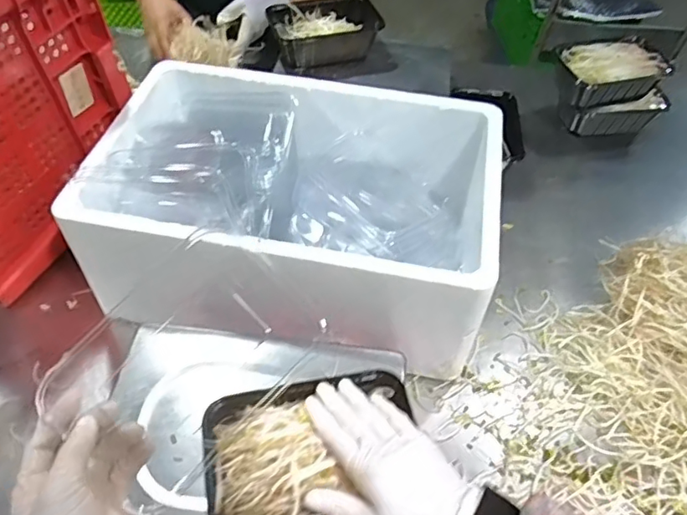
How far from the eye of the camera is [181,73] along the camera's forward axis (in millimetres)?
774

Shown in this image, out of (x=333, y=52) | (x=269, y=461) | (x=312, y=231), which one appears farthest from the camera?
(x=333, y=52)

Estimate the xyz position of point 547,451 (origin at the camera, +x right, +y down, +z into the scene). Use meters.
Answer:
(0.238, 0.226, 0.652)

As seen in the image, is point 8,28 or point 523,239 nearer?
point 8,28

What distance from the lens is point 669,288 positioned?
0.731 meters

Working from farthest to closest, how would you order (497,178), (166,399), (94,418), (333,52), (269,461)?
(333,52) > (497,178) > (166,399) > (269,461) > (94,418)

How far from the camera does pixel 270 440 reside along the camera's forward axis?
0.452 metres

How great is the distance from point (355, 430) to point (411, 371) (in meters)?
0.256

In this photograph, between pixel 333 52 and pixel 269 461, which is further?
pixel 333 52

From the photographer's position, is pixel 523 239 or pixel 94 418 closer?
pixel 94 418

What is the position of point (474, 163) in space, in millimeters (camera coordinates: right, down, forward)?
(183, -131, 779)

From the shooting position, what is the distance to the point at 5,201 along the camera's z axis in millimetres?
695

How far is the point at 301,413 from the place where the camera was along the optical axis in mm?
473

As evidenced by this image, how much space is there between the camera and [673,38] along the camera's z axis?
1896 mm

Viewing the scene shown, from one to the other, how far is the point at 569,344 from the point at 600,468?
6.46 inches

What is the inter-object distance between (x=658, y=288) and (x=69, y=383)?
765 mm

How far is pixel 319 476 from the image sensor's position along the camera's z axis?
17.74 inches

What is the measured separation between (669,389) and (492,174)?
1.117 ft

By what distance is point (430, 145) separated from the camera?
2.590ft

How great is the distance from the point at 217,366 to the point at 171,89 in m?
0.417

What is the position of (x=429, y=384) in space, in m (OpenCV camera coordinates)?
(0.108, 0.158, 0.698)

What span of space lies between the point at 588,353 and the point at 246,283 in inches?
17.73

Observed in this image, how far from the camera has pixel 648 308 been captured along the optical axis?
73.1 cm
